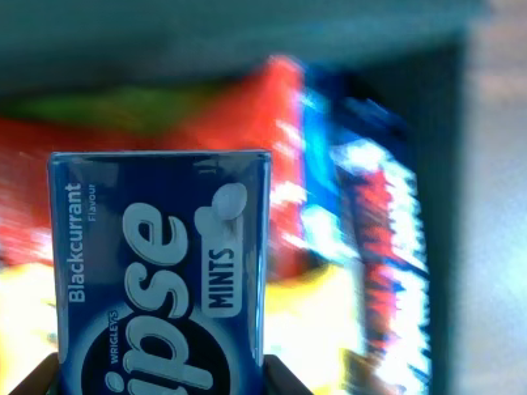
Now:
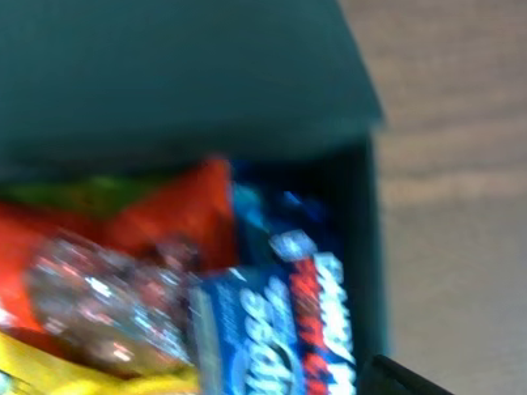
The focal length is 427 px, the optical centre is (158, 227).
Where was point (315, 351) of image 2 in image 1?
[384, 261]
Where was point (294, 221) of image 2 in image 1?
[362, 130]
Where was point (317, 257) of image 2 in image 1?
[386, 166]
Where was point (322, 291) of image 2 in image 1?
[392, 200]
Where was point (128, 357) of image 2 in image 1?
hidden
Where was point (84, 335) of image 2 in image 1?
hidden
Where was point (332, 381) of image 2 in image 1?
[401, 288]
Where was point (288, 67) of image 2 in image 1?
out of view
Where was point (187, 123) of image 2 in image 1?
[275, 15]
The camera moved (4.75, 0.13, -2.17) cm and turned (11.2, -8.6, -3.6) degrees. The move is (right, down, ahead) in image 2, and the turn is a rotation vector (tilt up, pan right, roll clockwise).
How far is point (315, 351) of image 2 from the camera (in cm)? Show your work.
In image 1: (384, 261)
Lens distortion: small
With the camera's turn undone = (384, 261) rotated by (-11.2, 8.6, 3.6) degrees = (480, 374)
Disparity in x = 480 - 315 = 165 px
Pixels from centre = 480 - 158 = 322 px
Depth = (focal length × move right - pixels from centre × move ahead) / disparity = (427 × 4.75 - 322 × (-2.17)) / 165 = (2028.25 - (-698.74)) / 165 = 2726.99 / 165 = 16.5 cm
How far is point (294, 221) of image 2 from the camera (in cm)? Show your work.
In image 1: (362, 130)
Lens distortion: small
With the camera's turn undone = (362, 130) rotated by (-11.2, 8.6, 3.6) degrees = (445, 226)
Disparity in x = 445 - 294 = 151 px
Pixels from centre = 445 - 158 = 287 px
Depth = (focal length × move right - pixels from centre × move ahead) / disparity = (427 × 4.75 - 287 × (-2.17)) / 151 = (2028.25 - (-622.79)) / 151 = 2651.04 / 151 = 17.6 cm
